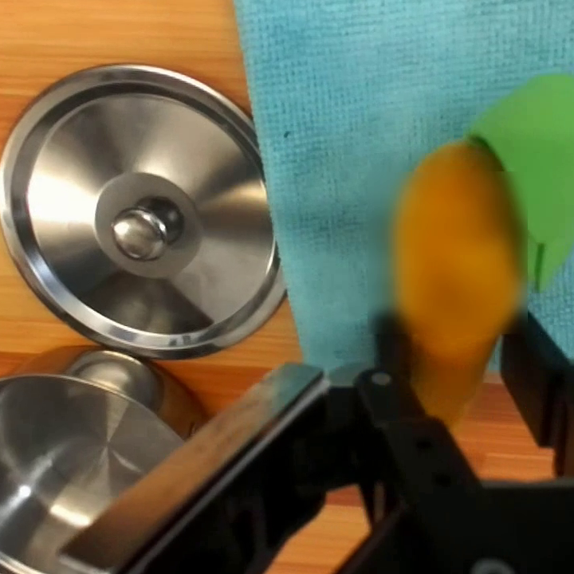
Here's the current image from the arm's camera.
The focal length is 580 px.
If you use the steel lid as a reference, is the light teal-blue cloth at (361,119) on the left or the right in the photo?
right

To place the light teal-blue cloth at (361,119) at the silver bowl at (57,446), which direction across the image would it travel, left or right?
left

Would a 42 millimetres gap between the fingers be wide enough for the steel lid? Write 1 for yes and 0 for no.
0

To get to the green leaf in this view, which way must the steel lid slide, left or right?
right

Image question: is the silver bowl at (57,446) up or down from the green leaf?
down

